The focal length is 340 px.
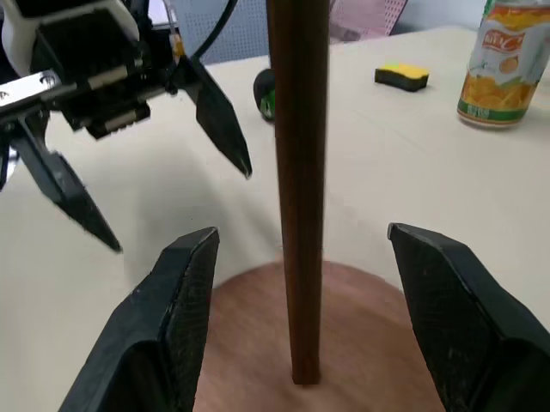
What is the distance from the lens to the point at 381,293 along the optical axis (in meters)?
0.183

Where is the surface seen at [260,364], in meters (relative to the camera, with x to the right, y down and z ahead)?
(-0.005, 0.072, 0.154)

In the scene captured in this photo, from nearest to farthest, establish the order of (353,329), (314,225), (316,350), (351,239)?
(314,225), (316,350), (353,329), (351,239)

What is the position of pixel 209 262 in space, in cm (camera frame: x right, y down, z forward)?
(-1.7, 1.5, 9.3)

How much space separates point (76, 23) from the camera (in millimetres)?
147

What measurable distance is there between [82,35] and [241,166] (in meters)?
0.093

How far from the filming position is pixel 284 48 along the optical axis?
0.210ft

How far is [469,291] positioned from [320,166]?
0.039 meters

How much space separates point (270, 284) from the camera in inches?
7.54

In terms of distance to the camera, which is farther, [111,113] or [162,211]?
[162,211]

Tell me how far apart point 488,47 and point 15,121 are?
1.241 ft

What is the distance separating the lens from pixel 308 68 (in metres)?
0.065

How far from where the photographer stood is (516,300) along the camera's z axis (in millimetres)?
63

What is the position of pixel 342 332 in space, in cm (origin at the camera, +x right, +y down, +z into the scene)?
(3.4, 6.1, 16.4)

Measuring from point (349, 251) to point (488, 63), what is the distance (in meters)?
0.249

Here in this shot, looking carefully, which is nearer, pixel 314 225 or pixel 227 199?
pixel 314 225

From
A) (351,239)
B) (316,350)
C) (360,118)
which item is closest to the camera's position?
(316,350)

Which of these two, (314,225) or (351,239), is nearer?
(314,225)

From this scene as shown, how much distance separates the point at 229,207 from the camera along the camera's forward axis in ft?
0.889

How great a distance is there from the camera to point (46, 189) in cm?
14.2

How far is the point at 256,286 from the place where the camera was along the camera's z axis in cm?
19.1

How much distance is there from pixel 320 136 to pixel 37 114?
144 millimetres

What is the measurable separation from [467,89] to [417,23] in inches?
22.44
